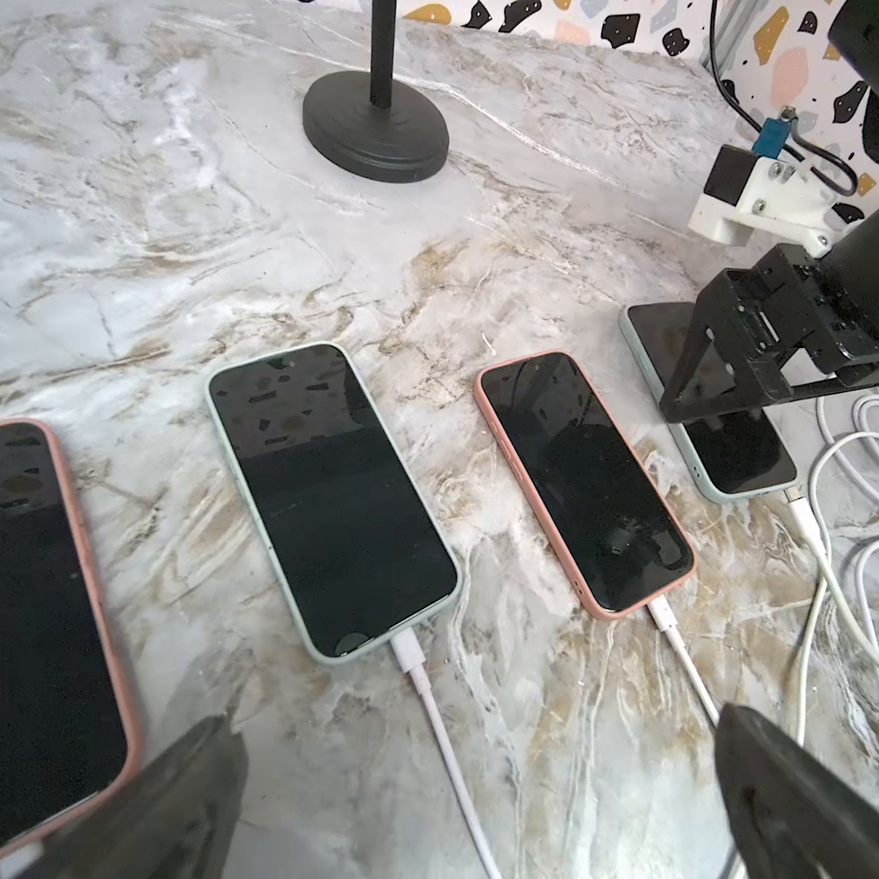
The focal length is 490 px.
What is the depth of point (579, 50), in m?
0.569
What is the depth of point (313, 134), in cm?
35.4
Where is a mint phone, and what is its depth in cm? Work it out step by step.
Location: (353, 541)
Endpoints: (258, 359), (394, 631)
Span in pixels = sqrt((394 - 258)^2 + (631 - 359)^2) = 304 px
Physical span ≈ 14.3 cm
Distance = focal length * physical span / span in pixels = 490 * 14.3 / 304 = 23.0 cm
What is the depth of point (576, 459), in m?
0.278
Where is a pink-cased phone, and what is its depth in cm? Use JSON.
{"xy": [598, 612], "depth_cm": 24.1}
